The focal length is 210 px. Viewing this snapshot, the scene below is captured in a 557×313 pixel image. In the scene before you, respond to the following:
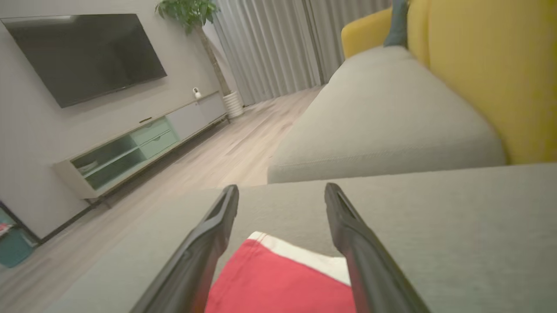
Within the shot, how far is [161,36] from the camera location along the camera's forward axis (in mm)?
2690

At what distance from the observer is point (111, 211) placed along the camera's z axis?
1.722m

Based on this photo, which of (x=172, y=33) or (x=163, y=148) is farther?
(x=172, y=33)

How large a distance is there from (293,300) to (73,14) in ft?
9.692

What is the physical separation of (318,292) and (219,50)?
4.268 metres

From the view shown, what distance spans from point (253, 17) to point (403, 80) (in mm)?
3423

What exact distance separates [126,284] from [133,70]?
2712 mm

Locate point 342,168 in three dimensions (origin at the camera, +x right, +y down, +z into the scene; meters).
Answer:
(0.155, -0.012, 0.527)

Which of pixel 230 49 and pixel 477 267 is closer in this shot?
pixel 477 267

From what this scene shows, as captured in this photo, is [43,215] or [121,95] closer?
[43,215]

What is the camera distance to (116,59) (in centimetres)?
213.3

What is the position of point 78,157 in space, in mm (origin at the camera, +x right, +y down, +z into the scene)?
(-1609, -134, 1663)

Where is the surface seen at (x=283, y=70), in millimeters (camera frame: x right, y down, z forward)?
(75, -1760, 3636)

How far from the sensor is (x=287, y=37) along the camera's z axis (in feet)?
10.969

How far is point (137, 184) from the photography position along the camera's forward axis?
2.112 m

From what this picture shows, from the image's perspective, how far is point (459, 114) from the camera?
49.0 cm

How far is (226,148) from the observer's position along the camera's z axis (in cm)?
219.6

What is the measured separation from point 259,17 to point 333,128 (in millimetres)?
3611

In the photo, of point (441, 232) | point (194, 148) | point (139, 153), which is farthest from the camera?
point (194, 148)

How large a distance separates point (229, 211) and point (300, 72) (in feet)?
12.759

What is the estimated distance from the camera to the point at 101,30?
202.2 centimetres

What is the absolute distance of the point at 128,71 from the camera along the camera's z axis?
87.98 inches

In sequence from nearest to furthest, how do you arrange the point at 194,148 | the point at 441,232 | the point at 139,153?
1. the point at 441,232
2. the point at 139,153
3. the point at 194,148
